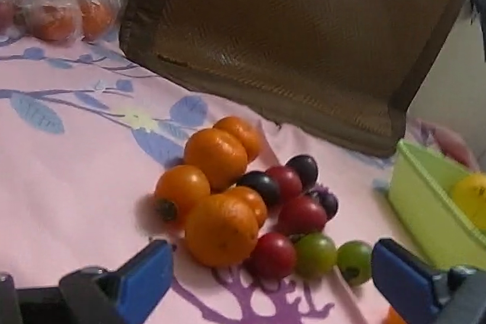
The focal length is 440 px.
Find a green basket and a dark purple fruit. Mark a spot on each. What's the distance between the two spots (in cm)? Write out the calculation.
Green basket: pixel (457, 246), depth ~ 31.4 cm
Dark purple fruit: pixel (254, 180), depth ~ 26.2 cm
Difference across the image ~ 16.2 cm
Depth difference = 31.4 - 26.2 = 5.2 cm
Distance = sqrt(difference across the image**2 + depth difference**2) = sqrt(16.2**2 + 5.2**2) = 17.0 cm
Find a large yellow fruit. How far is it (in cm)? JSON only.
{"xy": [477, 196], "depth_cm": 42.2}
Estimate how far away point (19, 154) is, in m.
0.20
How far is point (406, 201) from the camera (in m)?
0.38
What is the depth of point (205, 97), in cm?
37.6
